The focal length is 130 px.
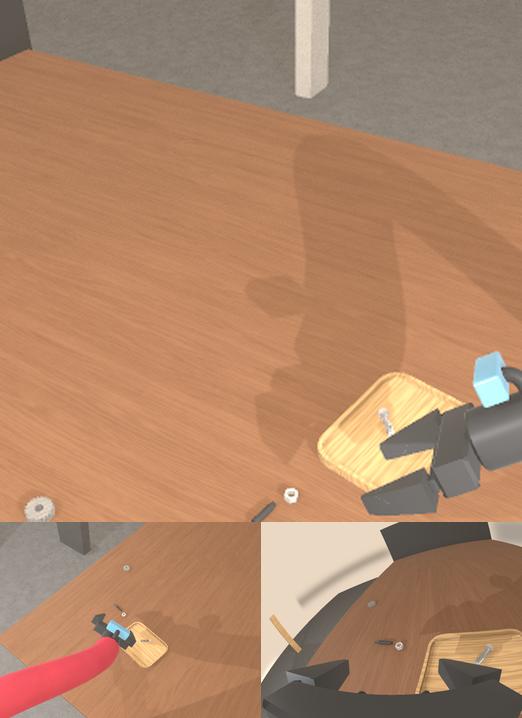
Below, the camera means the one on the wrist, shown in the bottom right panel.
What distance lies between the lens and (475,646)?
15.3 cm

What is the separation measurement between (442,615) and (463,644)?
0.297 feet

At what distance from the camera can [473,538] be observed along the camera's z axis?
849 millimetres

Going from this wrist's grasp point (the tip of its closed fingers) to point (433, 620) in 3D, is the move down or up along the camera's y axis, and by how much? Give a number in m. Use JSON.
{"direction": "up", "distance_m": 0.050}

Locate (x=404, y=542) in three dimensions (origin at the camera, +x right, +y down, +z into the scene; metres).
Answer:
(0.126, -0.762, 1.066)

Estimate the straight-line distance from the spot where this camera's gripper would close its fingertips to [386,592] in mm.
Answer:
395

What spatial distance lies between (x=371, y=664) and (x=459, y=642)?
0.157 m

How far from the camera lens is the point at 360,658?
0.240 meters

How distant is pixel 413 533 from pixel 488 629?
117.9cm

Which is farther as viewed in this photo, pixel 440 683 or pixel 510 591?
pixel 510 591

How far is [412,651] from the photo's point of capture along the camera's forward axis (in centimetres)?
20.4

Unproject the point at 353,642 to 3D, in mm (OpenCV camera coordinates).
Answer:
(-93, 56, 296)

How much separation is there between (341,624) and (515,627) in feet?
1.570

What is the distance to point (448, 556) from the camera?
2.066ft

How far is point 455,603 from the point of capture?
26.0 cm

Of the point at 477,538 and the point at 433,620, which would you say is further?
the point at 477,538

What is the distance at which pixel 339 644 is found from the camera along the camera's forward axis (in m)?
0.314

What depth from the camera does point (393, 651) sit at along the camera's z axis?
0.223m

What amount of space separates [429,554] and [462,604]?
0.766m

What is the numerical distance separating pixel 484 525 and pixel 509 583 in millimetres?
1103

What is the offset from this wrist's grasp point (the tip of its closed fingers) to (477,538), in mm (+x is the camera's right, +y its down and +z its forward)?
(830, -841, 698)

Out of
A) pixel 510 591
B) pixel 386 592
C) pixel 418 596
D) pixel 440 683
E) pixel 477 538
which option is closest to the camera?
pixel 440 683

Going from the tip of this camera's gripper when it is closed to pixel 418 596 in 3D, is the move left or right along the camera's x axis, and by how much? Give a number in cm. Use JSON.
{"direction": "right", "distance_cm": 7.5}

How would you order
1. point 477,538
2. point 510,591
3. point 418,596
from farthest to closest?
point 477,538 > point 418,596 > point 510,591

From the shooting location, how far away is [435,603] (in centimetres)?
29.1

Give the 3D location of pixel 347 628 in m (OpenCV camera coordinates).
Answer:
(-0.136, 0.026, 0.373)

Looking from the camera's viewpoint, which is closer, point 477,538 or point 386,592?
point 386,592
